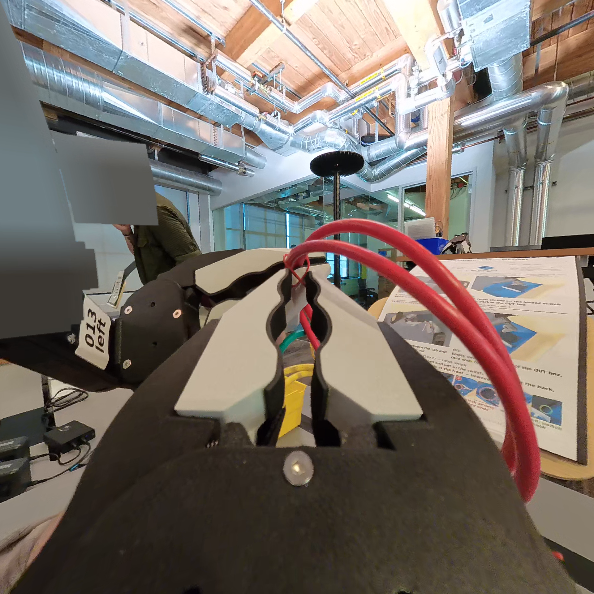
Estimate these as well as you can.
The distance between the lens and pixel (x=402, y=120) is 2.75 meters.
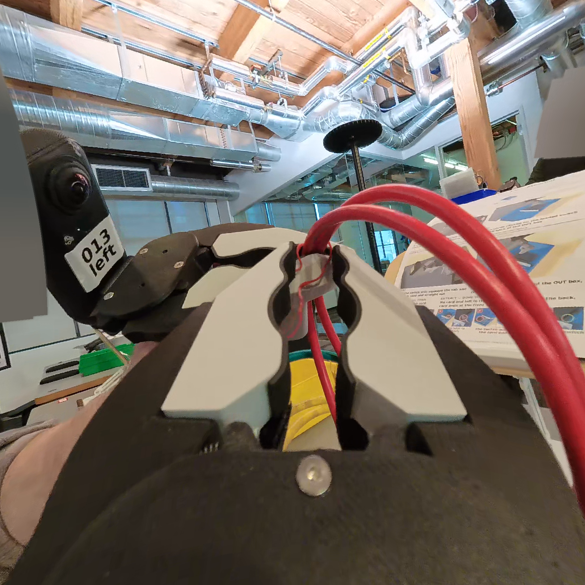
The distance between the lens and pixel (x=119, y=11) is 2.39 meters.
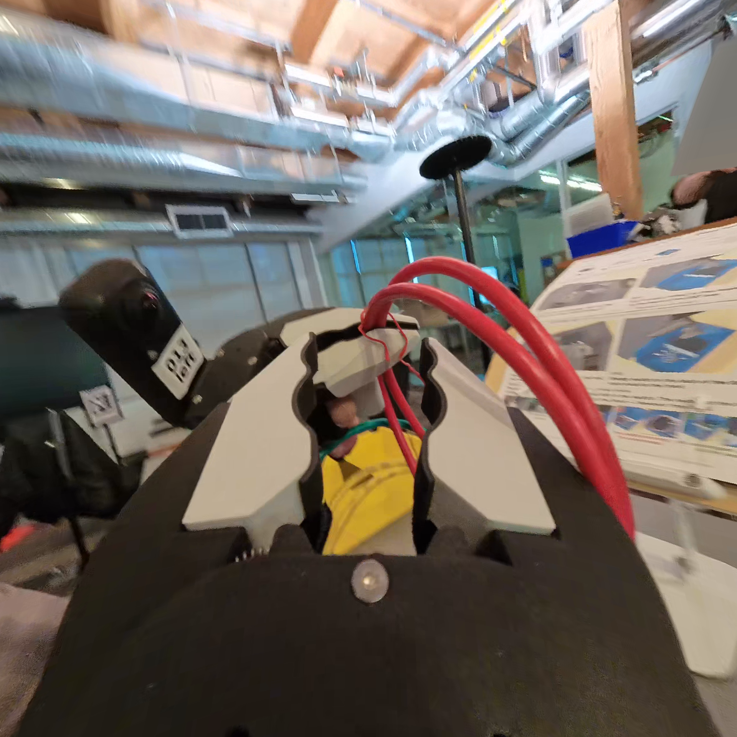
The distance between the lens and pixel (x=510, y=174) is 3.73 meters.
